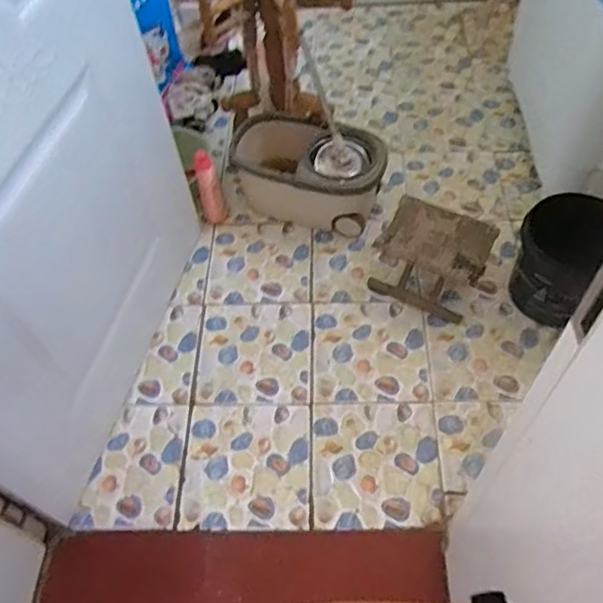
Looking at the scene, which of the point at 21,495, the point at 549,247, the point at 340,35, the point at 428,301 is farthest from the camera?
the point at 340,35

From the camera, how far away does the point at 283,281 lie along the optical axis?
165.3 centimetres

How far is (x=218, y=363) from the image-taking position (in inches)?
59.83

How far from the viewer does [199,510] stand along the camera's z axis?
1.321 metres

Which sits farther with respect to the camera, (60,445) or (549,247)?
(549,247)

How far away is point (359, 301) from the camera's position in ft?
5.304

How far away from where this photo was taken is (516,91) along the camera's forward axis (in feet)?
6.285

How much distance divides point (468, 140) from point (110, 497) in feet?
4.898

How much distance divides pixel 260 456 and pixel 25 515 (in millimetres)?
502

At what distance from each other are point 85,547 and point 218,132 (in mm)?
1314

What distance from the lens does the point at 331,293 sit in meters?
1.637

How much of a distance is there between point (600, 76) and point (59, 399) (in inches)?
57.90

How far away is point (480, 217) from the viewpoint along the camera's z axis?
1746 mm

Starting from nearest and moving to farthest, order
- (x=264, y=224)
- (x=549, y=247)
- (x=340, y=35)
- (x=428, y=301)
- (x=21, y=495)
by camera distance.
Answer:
(x=21, y=495) < (x=549, y=247) < (x=428, y=301) < (x=264, y=224) < (x=340, y=35)

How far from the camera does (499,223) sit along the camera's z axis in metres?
1.720

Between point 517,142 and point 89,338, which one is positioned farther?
point 517,142

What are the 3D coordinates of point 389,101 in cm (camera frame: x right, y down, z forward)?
(31.1, -70.4, 206.9)

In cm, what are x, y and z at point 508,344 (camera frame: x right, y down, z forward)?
(53.7, 11.2, 153.5)

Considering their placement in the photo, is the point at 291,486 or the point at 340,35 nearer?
the point at 291,486

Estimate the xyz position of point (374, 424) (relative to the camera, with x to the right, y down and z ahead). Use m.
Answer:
(0.176, 0.294, 1.428)

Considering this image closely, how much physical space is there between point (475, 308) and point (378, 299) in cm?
26.5

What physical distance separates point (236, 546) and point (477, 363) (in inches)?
28.82

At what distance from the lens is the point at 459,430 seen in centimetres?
141.8
